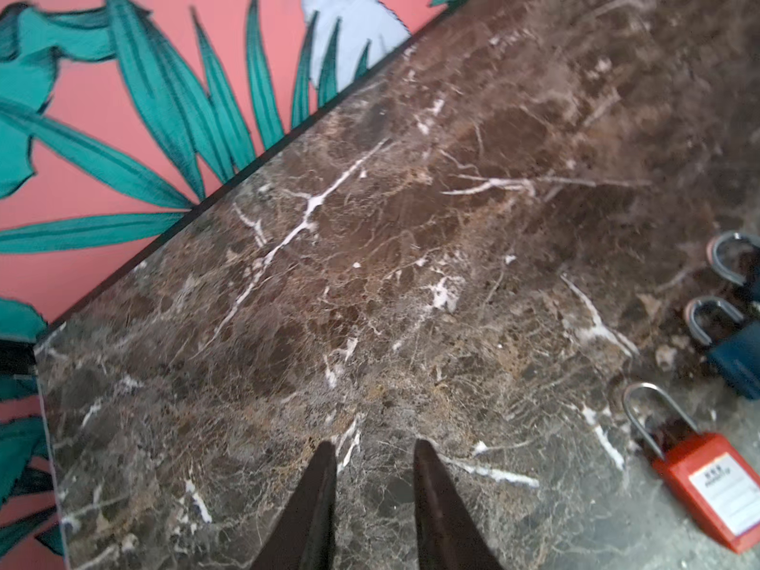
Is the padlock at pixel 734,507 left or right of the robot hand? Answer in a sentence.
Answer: To line up with the padlock at pixel 734,507, the gripper must shift right.
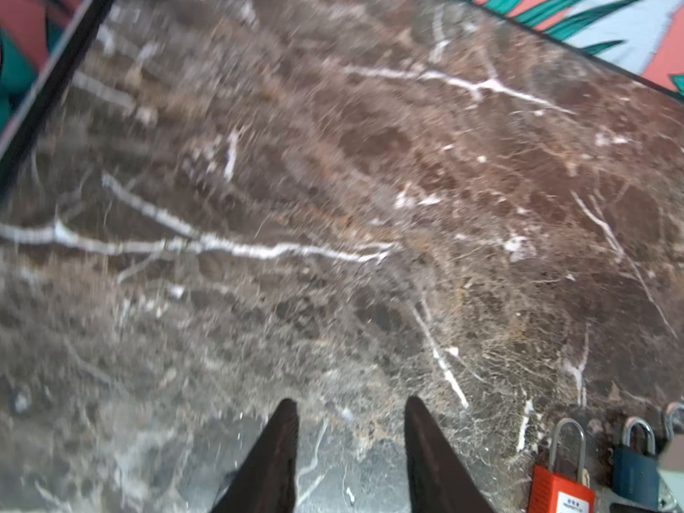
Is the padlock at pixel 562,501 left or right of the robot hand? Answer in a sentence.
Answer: To line up with the padlock at pixel 562,501, the gripper must shift right.
